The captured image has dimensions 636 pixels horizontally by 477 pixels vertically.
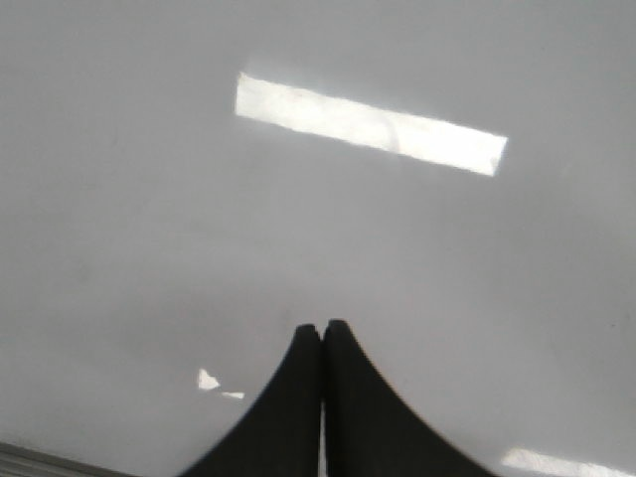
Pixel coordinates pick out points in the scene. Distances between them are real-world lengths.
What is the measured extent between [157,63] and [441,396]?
6.96 inches

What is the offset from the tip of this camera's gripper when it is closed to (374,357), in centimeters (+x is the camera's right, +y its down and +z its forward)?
(1.9, 1.7, 6.6)

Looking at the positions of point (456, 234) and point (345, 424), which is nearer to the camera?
point (345, 424)

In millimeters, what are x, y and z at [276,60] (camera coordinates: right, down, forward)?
(-20, -73, 213)

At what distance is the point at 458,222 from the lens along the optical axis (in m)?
0.20

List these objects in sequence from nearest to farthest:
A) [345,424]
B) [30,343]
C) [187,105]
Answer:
[345,424]
[30,343]
[187,105]

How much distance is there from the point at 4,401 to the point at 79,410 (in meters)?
0.03

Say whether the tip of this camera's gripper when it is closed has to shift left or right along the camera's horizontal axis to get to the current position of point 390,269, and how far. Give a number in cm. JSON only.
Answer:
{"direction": "right", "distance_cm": 2.6}

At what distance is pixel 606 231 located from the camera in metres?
0.20

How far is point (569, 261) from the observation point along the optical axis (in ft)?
0.65

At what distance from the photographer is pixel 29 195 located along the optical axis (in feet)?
0.62

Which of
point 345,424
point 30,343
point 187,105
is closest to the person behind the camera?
point 345,424

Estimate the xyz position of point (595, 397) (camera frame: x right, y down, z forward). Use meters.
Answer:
(0.103, 0.063, 0.185)

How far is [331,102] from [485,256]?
91 millimetres

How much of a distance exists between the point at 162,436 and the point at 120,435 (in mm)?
14

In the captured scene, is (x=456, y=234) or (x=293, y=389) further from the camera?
(x=456, y=234)

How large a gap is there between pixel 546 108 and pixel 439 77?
48 mm

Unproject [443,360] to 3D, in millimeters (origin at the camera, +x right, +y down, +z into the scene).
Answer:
(46, 50, 184)

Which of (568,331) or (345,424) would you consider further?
(568,331)

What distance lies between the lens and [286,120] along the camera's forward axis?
206mm

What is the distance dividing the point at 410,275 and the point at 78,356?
127mm

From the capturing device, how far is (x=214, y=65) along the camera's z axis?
0.21 m

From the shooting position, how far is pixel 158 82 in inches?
8.10

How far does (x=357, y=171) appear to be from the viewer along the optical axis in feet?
0.66

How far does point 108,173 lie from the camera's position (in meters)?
0.19

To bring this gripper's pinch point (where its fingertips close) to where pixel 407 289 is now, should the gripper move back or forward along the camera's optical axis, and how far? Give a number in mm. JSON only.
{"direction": "forward", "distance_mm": 73}

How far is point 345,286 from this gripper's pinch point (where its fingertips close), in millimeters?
73
